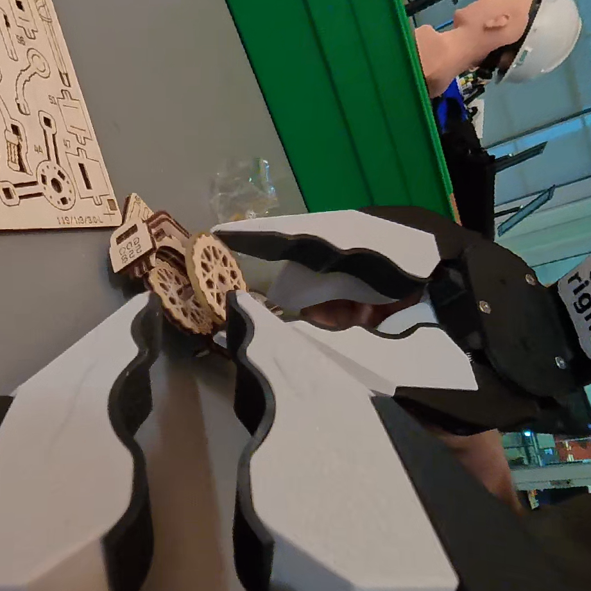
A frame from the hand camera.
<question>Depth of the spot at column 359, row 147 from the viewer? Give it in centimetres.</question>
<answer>Estimated at 40.8 cm.</answer>
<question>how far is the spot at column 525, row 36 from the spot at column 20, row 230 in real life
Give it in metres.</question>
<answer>Close to 1.673 m.</answer>
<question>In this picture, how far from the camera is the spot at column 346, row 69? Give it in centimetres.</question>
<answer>38.4 cm or so.</answer>
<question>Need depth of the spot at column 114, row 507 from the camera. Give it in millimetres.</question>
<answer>Approximately 67 mm.</answer>
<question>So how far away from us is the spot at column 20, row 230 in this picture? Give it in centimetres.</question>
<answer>Around 13.8 cm.</answer>
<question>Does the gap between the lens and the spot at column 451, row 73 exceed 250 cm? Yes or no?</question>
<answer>no</answer>
